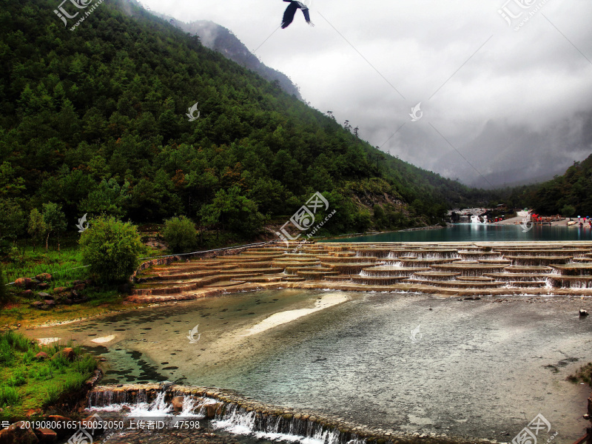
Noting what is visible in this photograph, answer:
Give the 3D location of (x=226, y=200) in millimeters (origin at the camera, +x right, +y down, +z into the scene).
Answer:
(-9596, -2993, 51648)

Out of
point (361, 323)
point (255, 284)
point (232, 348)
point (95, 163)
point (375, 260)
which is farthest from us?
point (95, 163)

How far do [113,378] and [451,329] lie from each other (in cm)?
1404

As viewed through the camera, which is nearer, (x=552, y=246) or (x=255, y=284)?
(x=255, y=284)

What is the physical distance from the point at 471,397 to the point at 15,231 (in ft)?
118

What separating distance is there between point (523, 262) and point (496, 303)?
1064 cm

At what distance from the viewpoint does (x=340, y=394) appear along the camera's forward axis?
11.2 metres

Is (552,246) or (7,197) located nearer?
(552,246)

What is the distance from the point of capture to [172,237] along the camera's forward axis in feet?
126

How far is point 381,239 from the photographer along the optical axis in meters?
73.9

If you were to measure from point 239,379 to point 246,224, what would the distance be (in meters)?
41.9

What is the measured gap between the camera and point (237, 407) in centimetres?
1065

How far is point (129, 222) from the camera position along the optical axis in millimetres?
28767

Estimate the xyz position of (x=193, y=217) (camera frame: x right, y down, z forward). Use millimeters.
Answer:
(-16093, -625, 59166)

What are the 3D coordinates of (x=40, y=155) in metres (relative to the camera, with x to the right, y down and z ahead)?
(-36.10, -9.45, 53.70)

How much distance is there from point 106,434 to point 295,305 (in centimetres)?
1403

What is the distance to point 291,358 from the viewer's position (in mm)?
14265

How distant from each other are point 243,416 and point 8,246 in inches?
1143

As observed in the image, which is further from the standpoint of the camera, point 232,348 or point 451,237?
point 451,237

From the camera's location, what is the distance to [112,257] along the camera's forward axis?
2554 cm

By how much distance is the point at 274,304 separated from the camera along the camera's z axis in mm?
23776

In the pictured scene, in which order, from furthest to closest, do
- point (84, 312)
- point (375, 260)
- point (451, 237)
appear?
1. point (451, 237)
2. point (375, 260)
3. point (84, 312)

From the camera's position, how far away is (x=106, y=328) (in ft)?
63.5
